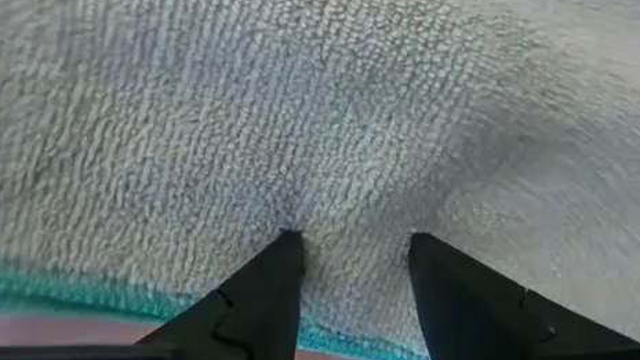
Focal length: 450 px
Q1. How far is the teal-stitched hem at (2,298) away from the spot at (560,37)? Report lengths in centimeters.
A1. The estimated distance from the spot at (560,37) to the teal-stitched hem at (2,298) is 14.0 centimeters.

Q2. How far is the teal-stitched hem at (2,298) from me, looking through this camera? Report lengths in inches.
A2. In this image, the depth of the teal-stitched hem at (2,298) is roughly 3.9 inches.

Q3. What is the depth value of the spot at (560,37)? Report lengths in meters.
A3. From where the picture was taken, the spot at (560,37) is about 0.103 meters away.

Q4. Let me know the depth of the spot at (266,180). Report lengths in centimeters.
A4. The spot at (266,180) is at a depth of 10.3 centimeters.

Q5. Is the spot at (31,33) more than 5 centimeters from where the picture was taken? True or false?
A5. True

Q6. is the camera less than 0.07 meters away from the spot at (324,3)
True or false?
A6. False

